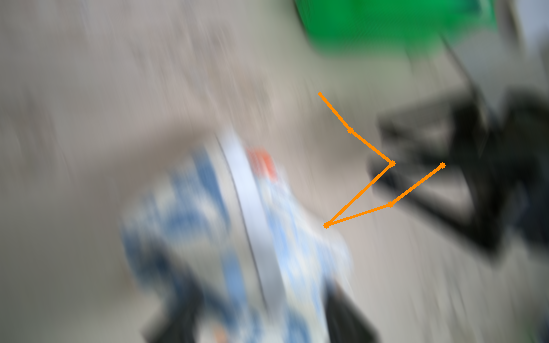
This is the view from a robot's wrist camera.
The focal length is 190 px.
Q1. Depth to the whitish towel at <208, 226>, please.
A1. around 10.7 centimetres

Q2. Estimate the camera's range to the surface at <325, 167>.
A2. around 24.3 centimetres

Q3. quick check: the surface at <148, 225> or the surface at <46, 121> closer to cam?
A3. the surface at <148, 225>

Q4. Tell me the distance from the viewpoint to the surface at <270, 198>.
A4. around 18.6 centimetres

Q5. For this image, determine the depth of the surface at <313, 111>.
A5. around 26.4 centimetres

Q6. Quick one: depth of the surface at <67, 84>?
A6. around 18.6 centimetres

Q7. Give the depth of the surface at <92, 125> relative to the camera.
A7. around 18.2 centimetres

